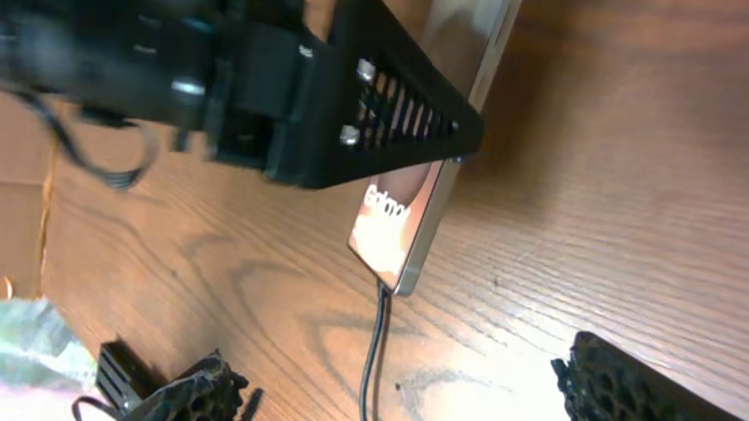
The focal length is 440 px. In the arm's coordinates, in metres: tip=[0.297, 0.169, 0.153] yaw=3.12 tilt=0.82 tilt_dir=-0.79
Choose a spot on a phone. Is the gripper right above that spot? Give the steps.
Phone: pixel (408, 193)
Where the gripper would land: (582, 317)
Gap right in the picture ~ -0.057 m
Gap up in the picture ~ 0.060 m
Picture right, in the arm's axes = (cos(yaw), sin(yaw)) = (cos(3.12), sin(3.12)) = (-1.000, 0.022)
Picture up, in the arm's axes = (-sin(yaw), cos(yaw)) = (-0.022, -1.000)
Move = gap right * picture right + gap up * picture up = -0.057 * (-1.000, 0.022) + 0.060 * (-0.022, -1.000) = (0.056, -0.061) m
New position = tip + move = (0.297, 0.169) + (0.056, -0.061) = (0.353, 0.108) m
Length of the move = sqrt(0.056**2 + (-0.061)**2) = 0.083 m
Lined up (within 0.02 m)? 0.083 >= 0.02, so no
